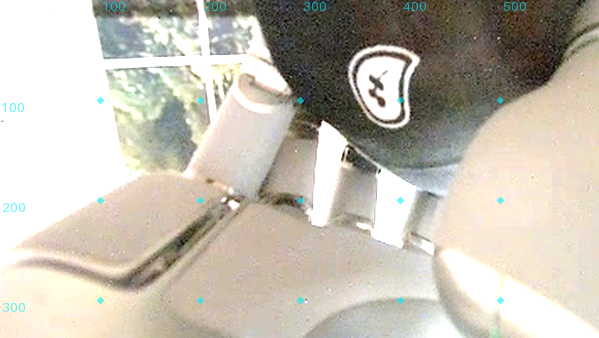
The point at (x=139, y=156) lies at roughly 37.6cm from the camera.
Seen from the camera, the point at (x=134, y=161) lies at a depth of 37.7cm.
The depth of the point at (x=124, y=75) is 35.3cm.
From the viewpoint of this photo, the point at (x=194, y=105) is 37.5cm away.
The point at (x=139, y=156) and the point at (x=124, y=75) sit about 6.6cm from each other.
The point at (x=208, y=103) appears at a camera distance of 37.7cm.
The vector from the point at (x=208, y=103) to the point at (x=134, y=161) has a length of 7.6cm.
